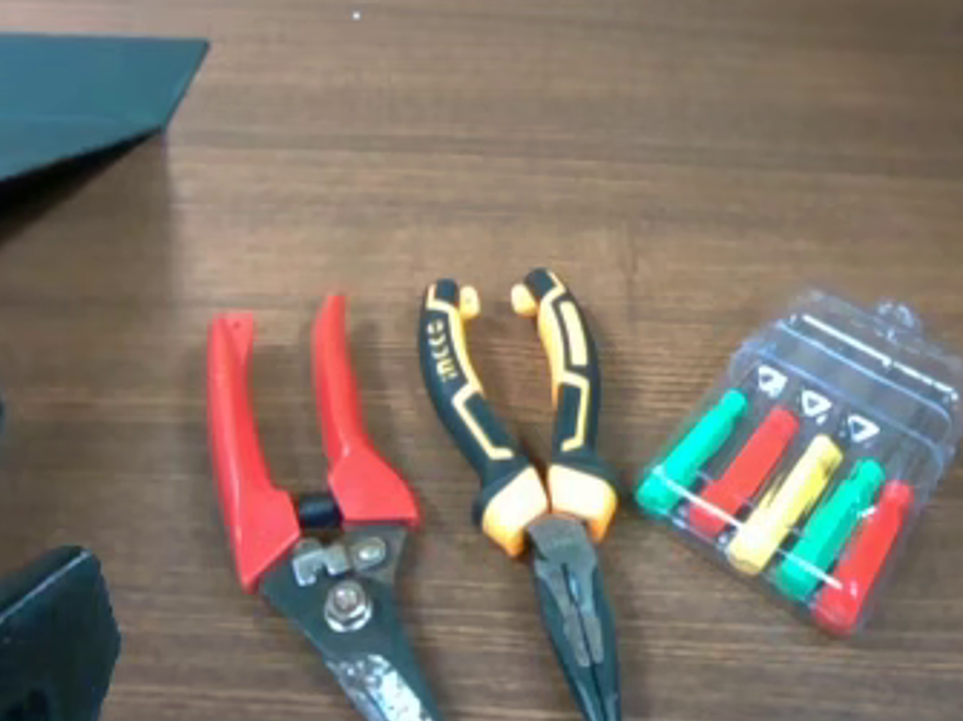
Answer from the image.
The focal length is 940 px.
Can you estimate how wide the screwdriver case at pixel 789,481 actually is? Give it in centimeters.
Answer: The width of the screwdriver case at pixel 789,481 is 7.3 centimeters.
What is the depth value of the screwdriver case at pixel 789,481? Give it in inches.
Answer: Relative to the camera, the screwdriver case at pixel 789,481 sits at a depth of 10.9 inches.
